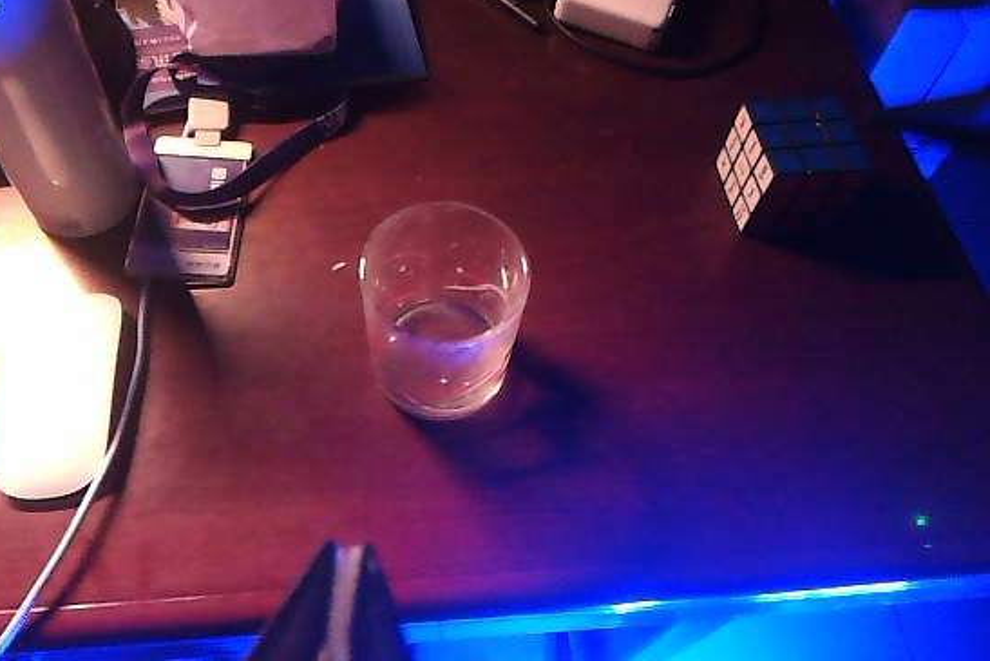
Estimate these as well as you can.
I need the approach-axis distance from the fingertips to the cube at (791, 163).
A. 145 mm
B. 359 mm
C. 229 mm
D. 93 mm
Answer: B
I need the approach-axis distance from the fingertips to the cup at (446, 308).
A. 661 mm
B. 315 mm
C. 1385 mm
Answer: B
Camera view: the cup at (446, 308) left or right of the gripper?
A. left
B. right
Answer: B
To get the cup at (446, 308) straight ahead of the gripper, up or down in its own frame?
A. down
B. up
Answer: A
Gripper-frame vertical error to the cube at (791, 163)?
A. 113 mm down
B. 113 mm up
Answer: A
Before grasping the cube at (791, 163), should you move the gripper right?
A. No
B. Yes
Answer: B
